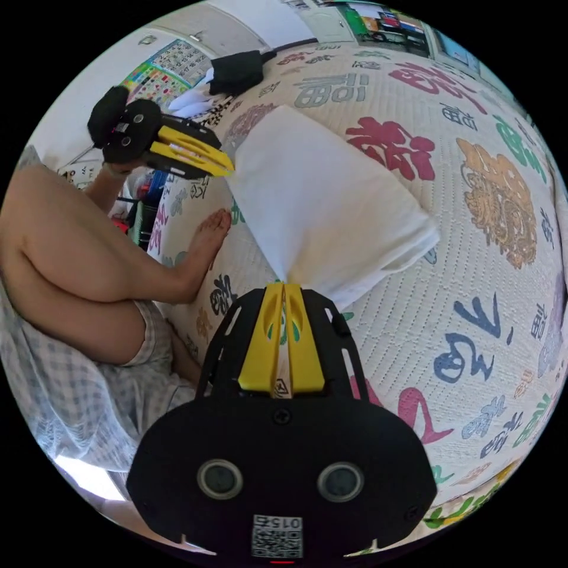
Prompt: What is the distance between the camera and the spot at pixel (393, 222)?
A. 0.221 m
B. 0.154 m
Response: B

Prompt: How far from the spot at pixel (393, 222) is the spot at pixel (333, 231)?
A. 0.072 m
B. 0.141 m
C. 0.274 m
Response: A

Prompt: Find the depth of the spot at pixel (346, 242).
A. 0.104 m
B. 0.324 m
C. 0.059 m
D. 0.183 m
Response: D

